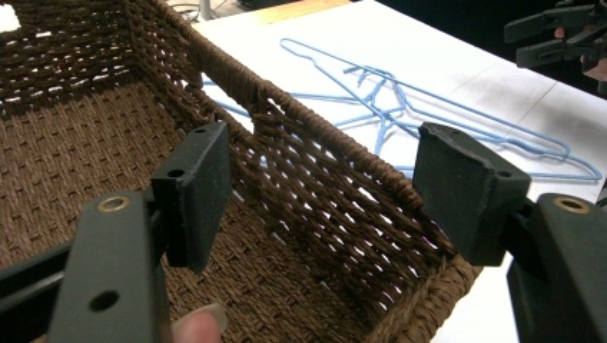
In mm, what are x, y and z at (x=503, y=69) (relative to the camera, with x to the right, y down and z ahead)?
(332, -170, 512)

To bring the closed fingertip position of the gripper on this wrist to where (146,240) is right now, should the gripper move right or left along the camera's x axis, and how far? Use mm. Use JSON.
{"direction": "left", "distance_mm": 36}

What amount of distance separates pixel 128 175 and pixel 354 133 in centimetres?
22.8

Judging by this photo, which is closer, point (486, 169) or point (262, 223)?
point (486, 169)

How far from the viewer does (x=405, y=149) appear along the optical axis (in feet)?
1.13

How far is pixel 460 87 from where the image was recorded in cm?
45.5

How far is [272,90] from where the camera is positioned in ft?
0.62

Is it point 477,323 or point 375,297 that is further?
point 477,323

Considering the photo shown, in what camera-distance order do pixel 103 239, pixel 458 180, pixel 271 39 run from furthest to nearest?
pixel 271 39 → pixel 458 180 → pixel 103 239

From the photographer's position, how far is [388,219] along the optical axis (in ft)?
0.51

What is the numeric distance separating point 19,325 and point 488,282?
28.0cm

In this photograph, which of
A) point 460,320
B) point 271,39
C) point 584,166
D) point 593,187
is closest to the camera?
point 460,320

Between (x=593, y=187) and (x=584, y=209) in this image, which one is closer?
(x=584, y=209)

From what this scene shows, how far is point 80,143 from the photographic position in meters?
0.28

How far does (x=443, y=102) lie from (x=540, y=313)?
40.6 cm

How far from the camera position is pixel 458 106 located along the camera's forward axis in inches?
16.51

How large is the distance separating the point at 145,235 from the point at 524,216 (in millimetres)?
89

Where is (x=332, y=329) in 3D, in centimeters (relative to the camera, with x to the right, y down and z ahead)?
(1.9, 10.4, 20.3)

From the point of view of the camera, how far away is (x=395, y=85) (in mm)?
434

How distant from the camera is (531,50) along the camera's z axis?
35.6 centimetres

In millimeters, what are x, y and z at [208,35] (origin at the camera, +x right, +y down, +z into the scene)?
(-154, -222, 501)

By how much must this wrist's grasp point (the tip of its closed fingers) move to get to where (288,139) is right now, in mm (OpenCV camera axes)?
(-14, -15, 86)

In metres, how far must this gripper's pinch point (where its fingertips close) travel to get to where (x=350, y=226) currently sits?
0.08

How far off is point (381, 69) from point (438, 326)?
42.2cm

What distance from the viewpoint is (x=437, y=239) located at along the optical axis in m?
0.14

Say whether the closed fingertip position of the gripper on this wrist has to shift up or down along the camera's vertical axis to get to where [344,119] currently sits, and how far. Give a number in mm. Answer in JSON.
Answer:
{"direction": "up", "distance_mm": 57}

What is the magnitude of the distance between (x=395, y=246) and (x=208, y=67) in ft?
0.59
